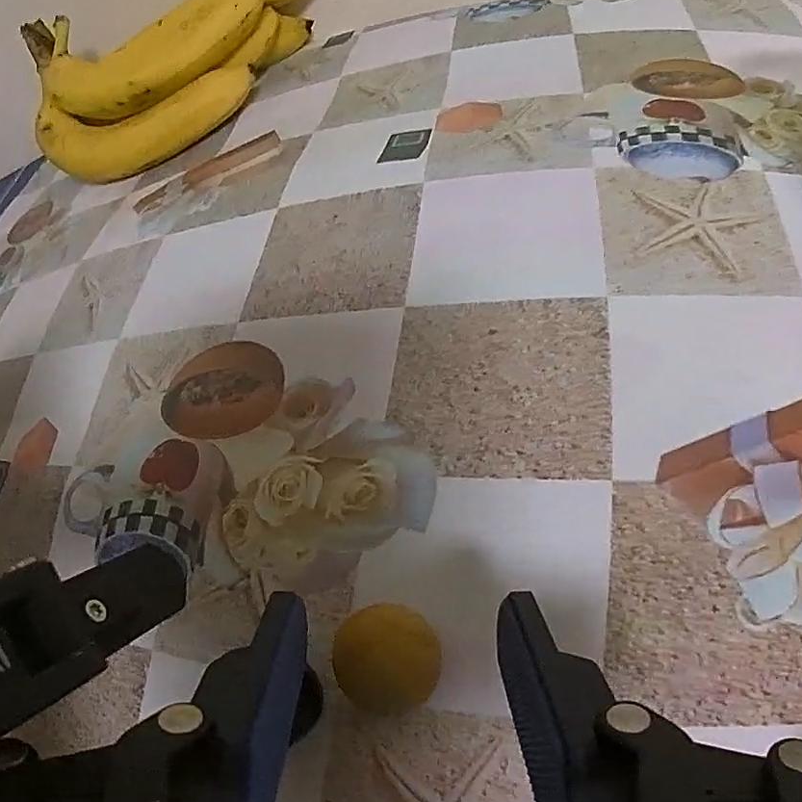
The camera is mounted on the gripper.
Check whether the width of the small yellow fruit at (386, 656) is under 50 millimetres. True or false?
True

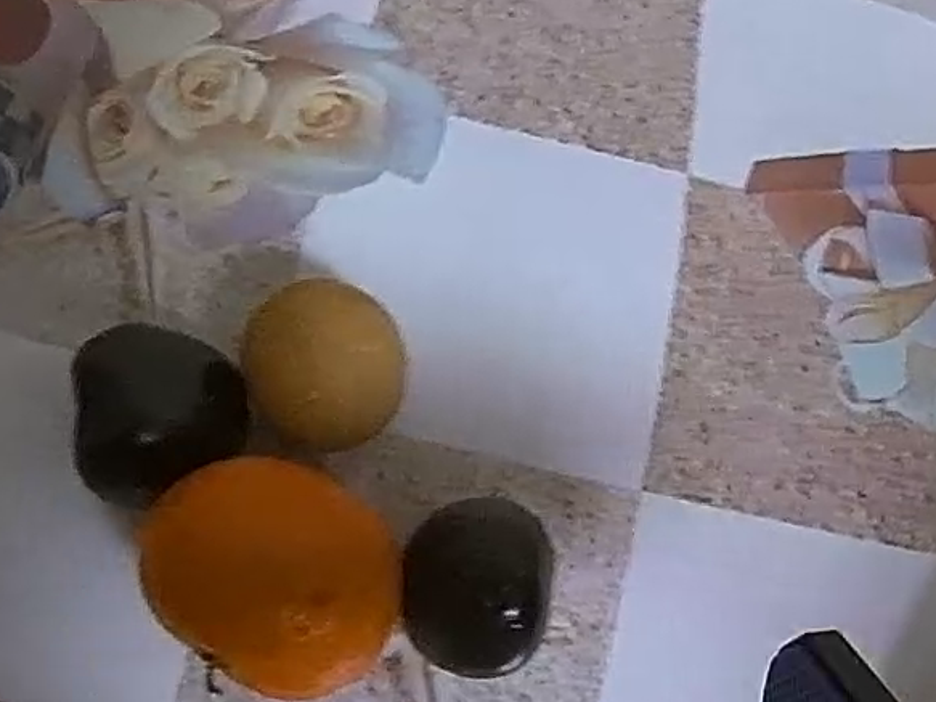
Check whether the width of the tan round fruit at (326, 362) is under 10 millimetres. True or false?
False

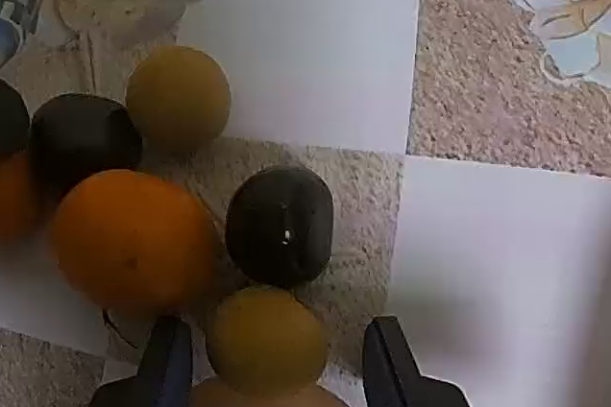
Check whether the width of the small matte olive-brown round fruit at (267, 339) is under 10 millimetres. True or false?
False

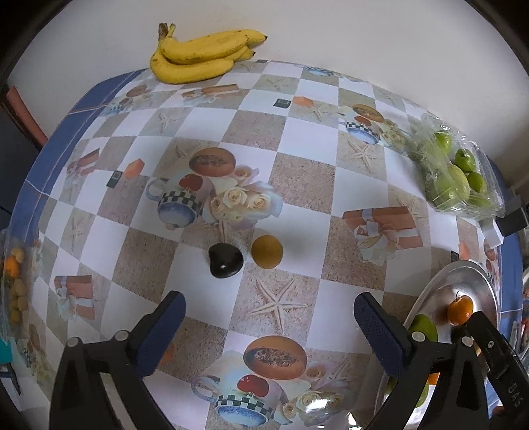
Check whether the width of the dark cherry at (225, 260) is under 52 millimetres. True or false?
True

